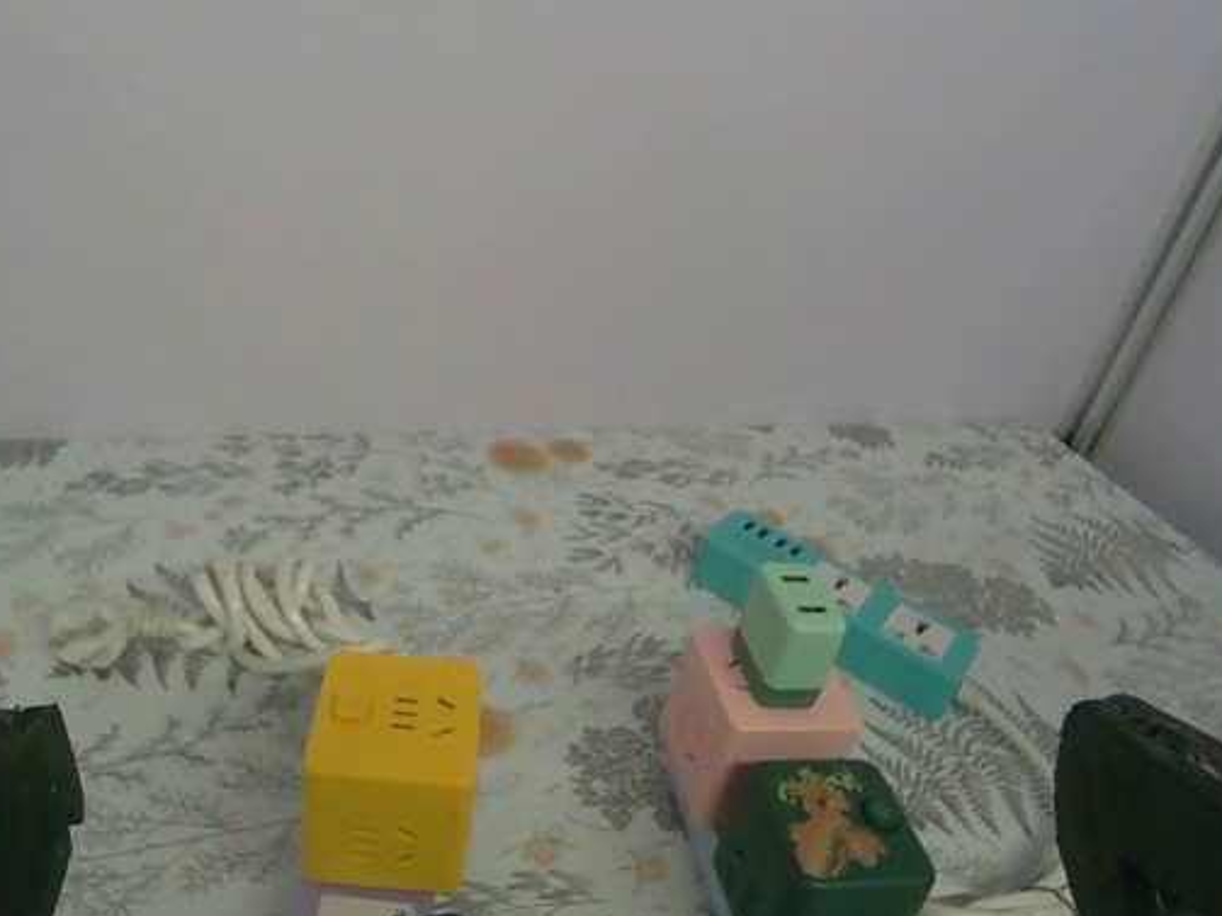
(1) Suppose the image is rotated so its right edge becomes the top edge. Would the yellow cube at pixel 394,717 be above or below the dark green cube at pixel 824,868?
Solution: below
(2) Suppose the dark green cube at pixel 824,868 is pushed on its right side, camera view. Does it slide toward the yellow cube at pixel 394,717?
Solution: yes
